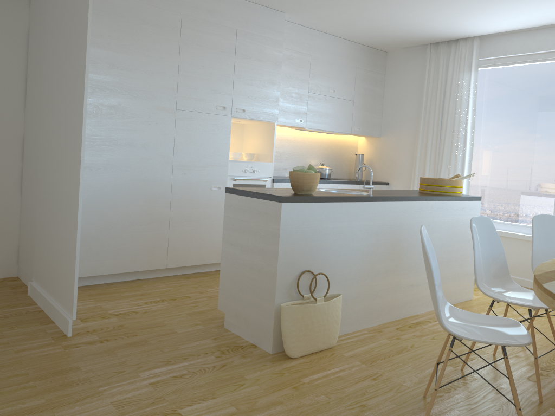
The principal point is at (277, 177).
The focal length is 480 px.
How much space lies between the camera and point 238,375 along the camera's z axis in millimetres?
2566

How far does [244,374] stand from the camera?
2585mm

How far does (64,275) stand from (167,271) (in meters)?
1.47

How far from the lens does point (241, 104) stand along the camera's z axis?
478 centimetres

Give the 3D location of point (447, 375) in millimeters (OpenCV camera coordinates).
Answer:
(973, 1130, 2737)

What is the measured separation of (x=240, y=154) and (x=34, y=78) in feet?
6.88

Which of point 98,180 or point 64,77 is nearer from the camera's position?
point 64,77

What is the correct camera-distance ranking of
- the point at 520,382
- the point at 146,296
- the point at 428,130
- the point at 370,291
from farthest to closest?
the point at 428,130 > the point at 146,296 > the point at 370,291 > the point at 520,382

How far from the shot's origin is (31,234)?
12.5 feet

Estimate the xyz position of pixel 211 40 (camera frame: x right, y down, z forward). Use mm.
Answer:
(-623, -1285, 4502)

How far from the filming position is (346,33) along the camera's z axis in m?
5.71

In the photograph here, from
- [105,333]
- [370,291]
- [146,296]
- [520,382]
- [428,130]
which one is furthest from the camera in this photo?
[428,130]

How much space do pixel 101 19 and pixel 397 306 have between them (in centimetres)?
324

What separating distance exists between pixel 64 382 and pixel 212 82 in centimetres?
293

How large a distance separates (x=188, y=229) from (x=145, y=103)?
122cm

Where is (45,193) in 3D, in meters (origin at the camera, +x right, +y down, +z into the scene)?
(-1.68, 0.11, 3.47)

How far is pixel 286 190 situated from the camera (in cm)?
338

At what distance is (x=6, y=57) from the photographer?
13.0 feet

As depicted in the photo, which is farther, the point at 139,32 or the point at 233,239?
the point at 139,32

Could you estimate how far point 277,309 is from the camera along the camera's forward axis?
2871 millimetres

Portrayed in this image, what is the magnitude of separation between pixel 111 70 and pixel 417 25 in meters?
3.22

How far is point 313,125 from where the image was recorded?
18.7ft

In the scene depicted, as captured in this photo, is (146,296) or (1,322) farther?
(146,296)
